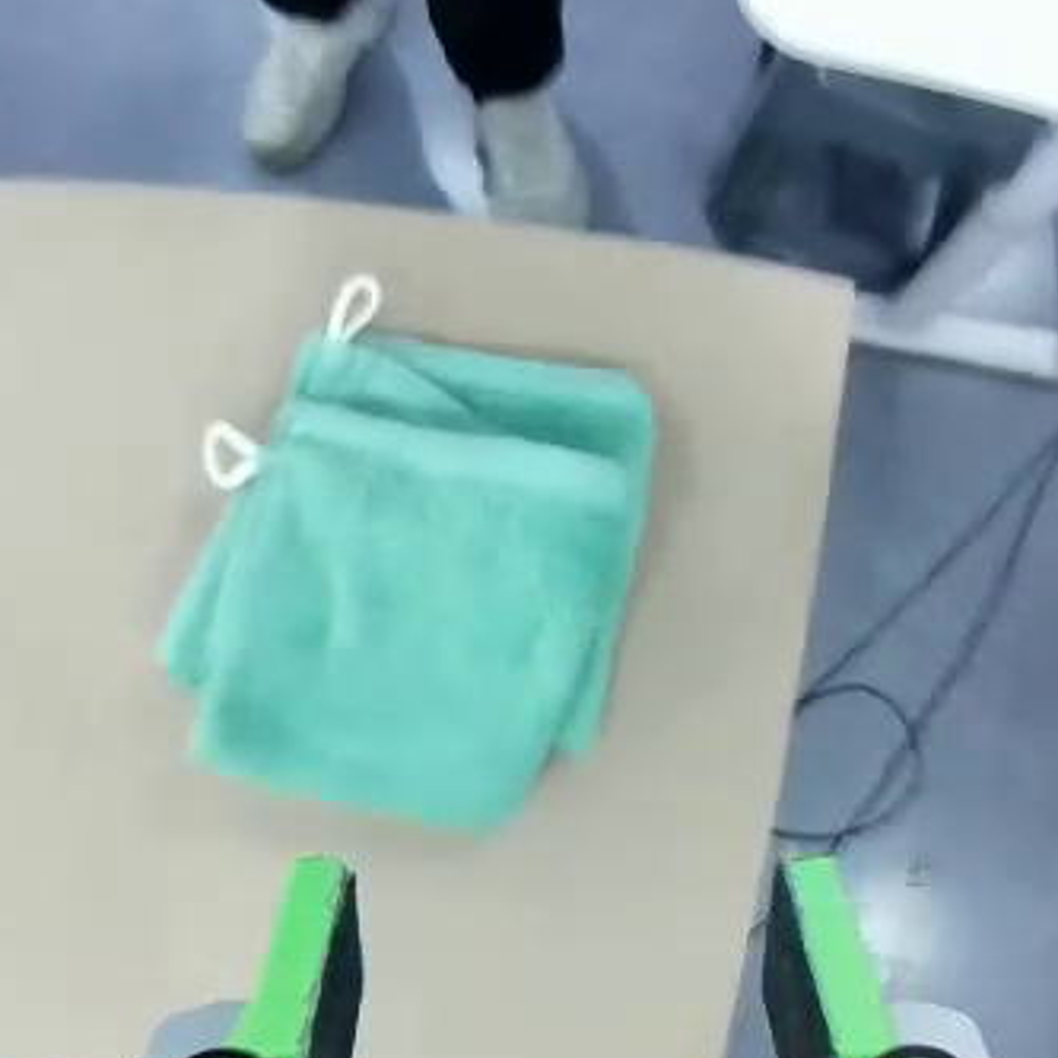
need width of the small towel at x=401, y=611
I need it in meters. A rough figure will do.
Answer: 0.19 meters
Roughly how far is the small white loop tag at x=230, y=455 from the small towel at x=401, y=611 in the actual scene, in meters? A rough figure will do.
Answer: 0.13 meters
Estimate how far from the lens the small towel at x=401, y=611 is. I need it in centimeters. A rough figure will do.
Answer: 52 centimeters
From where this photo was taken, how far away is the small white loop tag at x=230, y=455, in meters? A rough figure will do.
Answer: 0.56 meters
